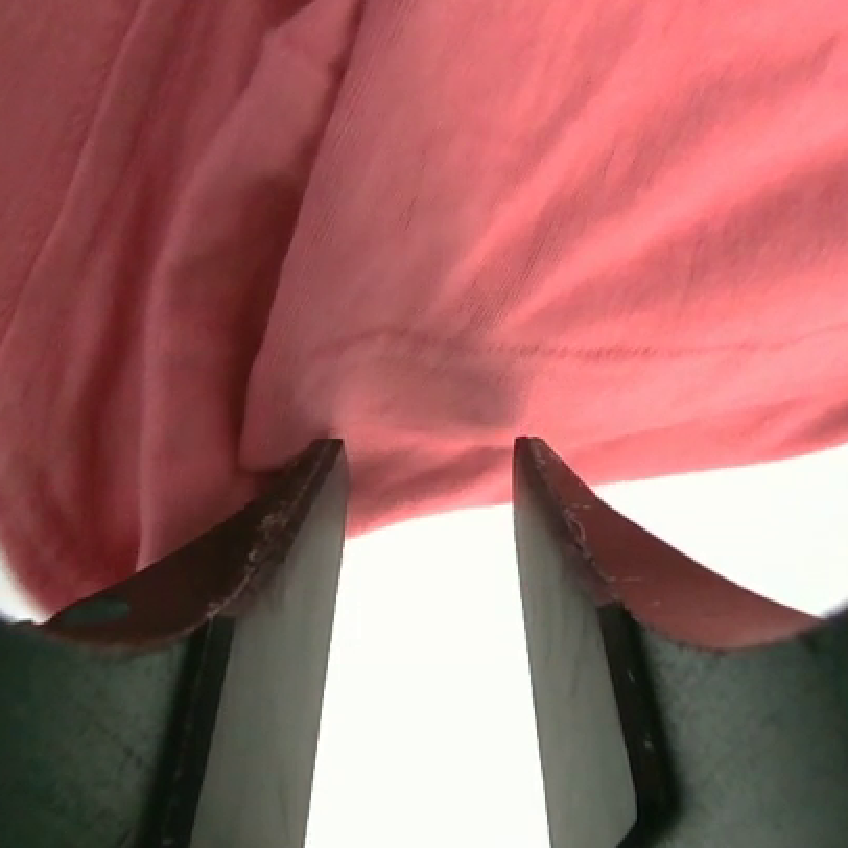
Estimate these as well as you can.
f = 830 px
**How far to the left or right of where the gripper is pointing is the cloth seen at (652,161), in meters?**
0.038 to the right

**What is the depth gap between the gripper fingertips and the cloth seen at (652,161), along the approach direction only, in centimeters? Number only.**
2.9

